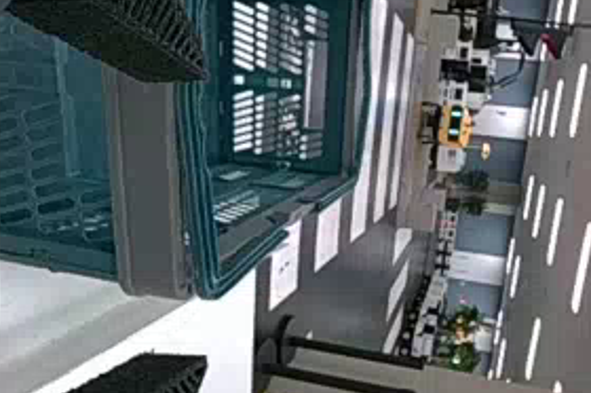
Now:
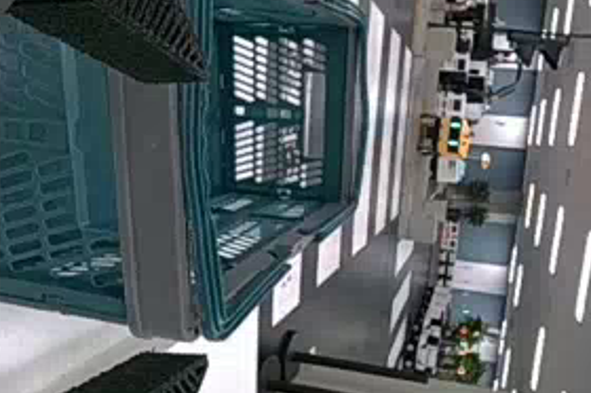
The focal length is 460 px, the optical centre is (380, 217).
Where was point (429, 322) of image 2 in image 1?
[426, 310]
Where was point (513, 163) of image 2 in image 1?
[513, 154]
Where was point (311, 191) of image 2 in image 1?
[311, 163]
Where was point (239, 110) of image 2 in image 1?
[238, 79]
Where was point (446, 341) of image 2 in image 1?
[442, 330]
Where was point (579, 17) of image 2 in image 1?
[583, 7]
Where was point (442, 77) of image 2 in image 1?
[444, 65]
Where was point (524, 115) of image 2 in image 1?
[525, 105]
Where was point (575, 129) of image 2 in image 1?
[576, 121]
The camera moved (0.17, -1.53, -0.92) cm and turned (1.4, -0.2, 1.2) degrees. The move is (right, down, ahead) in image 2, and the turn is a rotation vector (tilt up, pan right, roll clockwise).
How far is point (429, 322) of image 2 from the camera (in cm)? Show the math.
Match in image 1: (426, 310)
Lens distortion: small
Without the rotation = (426, 310) rotated by (-1.4, 0.2, -1.2) degrees = (430, 321)
Disparity in x = 430 − 429 = 1 px, too small to triangulate
Estimated depth ≈ 1044.3 cm
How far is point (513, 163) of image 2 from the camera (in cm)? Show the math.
Match in image 1: (513, 154)
Lens distortion: small
Without the rotation = (513, 154) rotated by (-1.4, 0.2, -1.2) degrees = (513, 163)
Disparity in x = 513 − 513 = 0 px, too small to triangulate
Estimated depth ≈ 1241.9 cm
